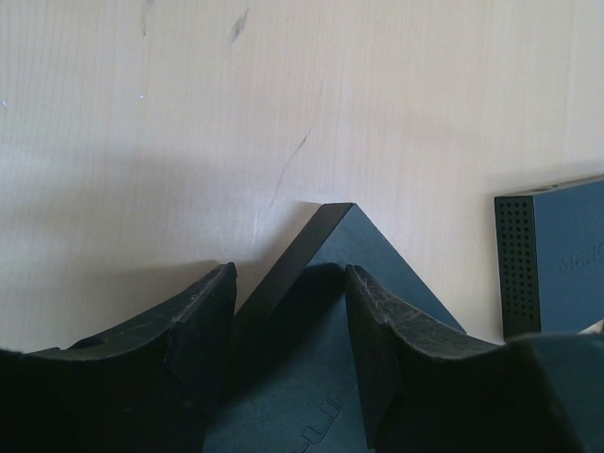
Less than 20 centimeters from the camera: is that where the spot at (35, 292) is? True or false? True.
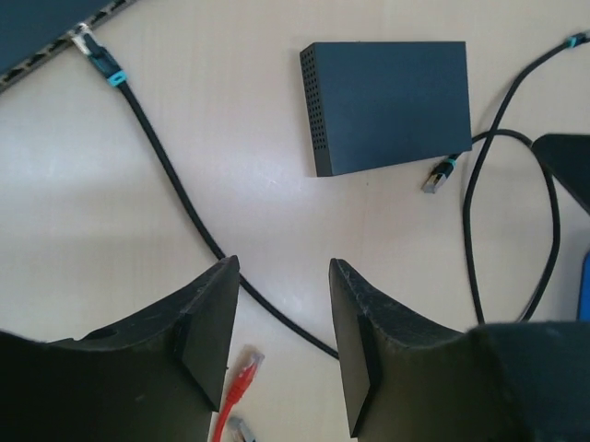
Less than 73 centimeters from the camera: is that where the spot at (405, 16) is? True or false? True.
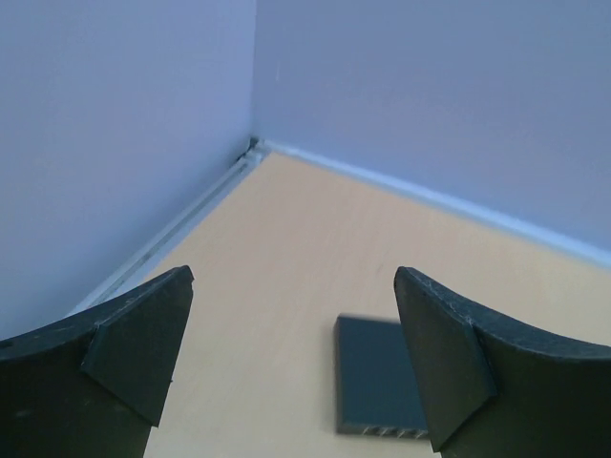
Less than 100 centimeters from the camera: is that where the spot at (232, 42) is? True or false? True.
